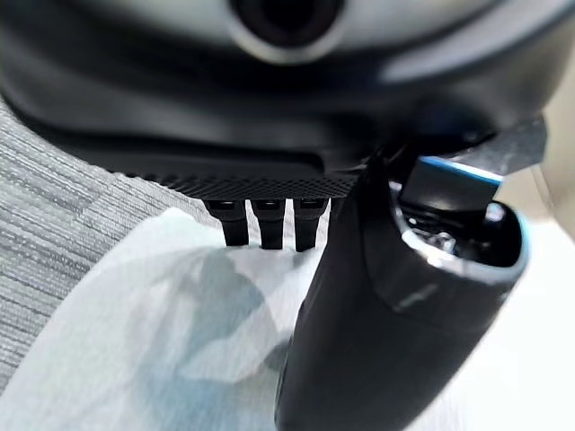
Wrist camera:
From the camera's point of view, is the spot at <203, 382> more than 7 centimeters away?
Yep.
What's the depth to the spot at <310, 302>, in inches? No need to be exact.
3
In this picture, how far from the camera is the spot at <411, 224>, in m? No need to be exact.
0.06
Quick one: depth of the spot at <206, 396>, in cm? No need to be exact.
12
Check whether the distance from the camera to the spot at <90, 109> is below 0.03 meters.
Nope.
